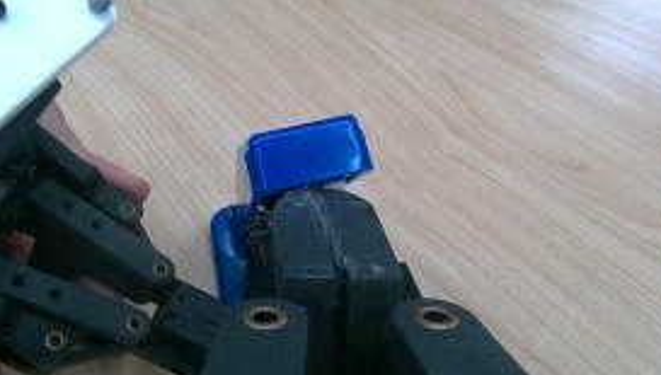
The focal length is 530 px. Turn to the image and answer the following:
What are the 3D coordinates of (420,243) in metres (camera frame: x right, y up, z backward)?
(0.038, -0.024, -0.233)

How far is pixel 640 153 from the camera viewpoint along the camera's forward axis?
0.897 feet

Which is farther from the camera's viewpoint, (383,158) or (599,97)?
(599,97)

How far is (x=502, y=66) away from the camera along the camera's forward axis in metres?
0.32

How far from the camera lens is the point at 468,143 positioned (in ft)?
0.91

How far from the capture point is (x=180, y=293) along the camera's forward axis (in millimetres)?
157

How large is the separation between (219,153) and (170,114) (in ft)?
0.15

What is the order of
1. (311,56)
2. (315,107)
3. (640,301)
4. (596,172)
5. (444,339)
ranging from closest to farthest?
(444,339) → (640,301) → (596,172) → (315,107) → (311,56)

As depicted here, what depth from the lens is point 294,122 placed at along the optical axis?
28.7 cm

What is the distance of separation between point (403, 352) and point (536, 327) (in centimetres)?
15.9

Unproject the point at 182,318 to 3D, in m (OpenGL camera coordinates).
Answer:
(-0.044, -0.039, -0.153)

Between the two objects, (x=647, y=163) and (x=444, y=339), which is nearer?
(x=444, y=339)

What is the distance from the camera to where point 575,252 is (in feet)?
0.76

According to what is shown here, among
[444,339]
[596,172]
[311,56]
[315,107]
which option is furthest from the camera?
[311,56]

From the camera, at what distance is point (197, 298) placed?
0.16 metres

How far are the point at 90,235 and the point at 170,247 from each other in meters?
0.08

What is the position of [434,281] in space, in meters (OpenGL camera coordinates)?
(0.042, -0.039, -0.219)

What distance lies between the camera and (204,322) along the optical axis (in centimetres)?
15.7

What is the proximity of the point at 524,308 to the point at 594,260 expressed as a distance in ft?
0.14

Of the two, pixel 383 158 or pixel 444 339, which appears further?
pixel 383 158

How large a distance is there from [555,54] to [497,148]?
3.81 inches

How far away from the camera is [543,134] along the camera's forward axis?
0.28 metres

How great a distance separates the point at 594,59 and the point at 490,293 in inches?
7.34
